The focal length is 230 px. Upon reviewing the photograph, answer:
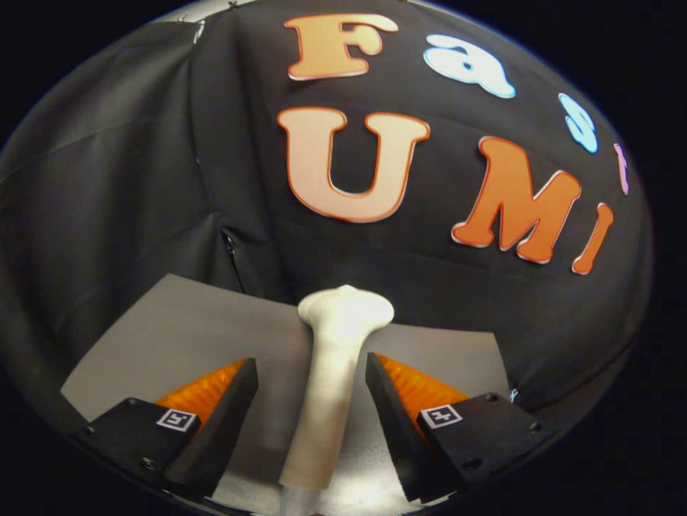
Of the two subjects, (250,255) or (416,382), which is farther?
(250,255)

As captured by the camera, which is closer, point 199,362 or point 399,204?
point 199,362

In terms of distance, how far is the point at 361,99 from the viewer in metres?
0.41

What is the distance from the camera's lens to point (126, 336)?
18.6cm

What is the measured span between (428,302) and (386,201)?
0.38 meters

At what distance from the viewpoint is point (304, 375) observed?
20.7 cm

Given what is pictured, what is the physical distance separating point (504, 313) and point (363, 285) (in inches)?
20.20

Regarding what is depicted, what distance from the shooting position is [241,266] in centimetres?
75.9

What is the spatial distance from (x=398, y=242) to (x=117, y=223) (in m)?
0.69

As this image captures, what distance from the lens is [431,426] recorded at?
6.1 cm

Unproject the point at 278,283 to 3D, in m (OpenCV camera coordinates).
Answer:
(-0.236, 0.105, 0.818)

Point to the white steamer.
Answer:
[333,380]

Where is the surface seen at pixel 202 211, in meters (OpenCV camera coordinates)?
(-0.403, -0.161, 0.582)

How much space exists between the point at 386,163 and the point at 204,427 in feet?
1.88

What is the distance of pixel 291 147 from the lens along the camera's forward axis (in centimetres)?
52.0

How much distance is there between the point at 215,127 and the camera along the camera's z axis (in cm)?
46.7

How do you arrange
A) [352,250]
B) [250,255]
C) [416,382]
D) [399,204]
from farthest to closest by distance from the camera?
[250,255] → [352,250] → [399,204] → [416,382]

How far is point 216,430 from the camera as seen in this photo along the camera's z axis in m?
0.06

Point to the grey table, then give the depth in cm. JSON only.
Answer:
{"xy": [171, 330], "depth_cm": 22.0}
